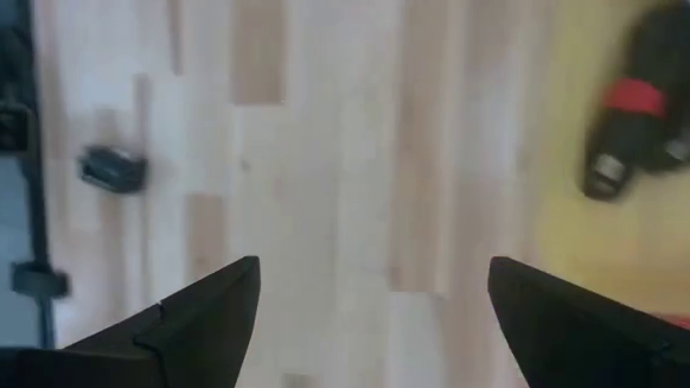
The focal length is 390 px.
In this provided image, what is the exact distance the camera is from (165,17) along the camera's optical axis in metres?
0.32

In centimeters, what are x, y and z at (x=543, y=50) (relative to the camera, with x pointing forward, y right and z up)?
(27.8, 14.2, 10.2)

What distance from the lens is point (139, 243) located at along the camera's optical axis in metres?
0.34

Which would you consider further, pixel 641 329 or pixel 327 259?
pixel 327 259

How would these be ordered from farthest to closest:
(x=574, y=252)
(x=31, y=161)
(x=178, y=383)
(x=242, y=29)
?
(x=31, y=161)
(x=242, y=29)
(x=574, y=252)
(x=178, y=383)

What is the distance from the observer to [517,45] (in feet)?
0.92

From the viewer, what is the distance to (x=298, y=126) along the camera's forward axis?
31.1 centimetres

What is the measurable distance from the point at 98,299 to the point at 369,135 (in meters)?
0.29

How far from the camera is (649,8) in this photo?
26.3 cm

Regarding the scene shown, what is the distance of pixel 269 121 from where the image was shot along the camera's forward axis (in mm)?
315

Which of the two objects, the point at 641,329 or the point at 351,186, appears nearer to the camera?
the point at 641,329

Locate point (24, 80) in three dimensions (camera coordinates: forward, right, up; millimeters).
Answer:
(347, -293, 104)

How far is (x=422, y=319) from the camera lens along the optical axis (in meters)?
0.31

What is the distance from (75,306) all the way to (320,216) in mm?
259

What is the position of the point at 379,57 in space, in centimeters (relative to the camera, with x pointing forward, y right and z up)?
(29.7, 2.7, 10.4)

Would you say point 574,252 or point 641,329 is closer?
point 641,329

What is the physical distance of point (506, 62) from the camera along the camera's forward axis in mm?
283

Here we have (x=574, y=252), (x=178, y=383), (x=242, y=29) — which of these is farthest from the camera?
(x=242, y=29)

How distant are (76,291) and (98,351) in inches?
14.98

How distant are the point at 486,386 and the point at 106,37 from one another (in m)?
0.43

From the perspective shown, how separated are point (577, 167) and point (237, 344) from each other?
277 mm

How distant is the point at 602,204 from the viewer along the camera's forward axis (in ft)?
0.91

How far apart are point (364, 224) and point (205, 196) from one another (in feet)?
0.46
